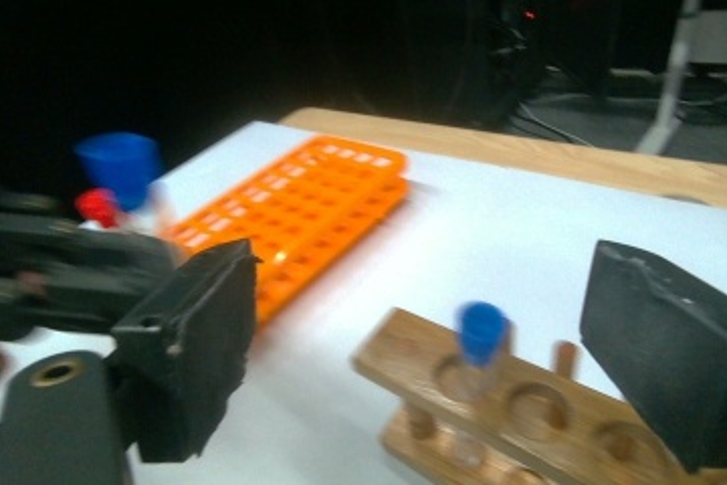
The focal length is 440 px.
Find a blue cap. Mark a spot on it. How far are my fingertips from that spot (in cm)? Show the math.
Where the fingertips would meet: pixel (409, 267), depth ~ 11.2 cm
Blue cap: pixel (481, 318), depth ~ 14.7 cm
Ahead = object depth - fingertip depth = 14.7 - 11.2 = 3.5 cm
Right of the fingertips ~ 2.7 cm
Down from the fingertips ~ 1.9 cm
Straight-line distance = sqrt(ahead**2 + right**2 + down**2) = sqrt(3.5**2 + 2.7**2 + 1.9**2) = 4.8 cm
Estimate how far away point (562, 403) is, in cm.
15.8
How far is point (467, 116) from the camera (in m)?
1.640
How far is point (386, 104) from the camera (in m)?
1.632
